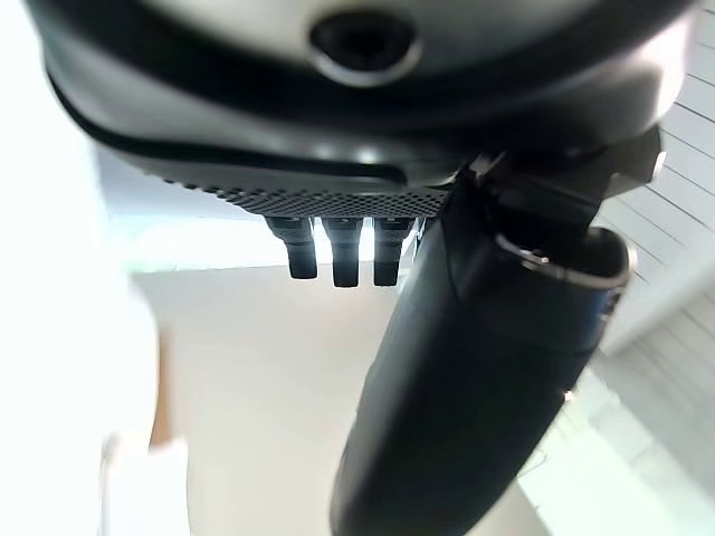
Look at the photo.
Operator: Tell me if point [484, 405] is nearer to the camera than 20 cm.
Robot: yep
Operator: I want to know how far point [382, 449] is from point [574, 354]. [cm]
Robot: 4.3 cm
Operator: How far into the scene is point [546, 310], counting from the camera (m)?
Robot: 0.059 m
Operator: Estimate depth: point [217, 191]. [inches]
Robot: 2.7 in
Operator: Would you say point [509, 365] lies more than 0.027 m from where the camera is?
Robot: yep
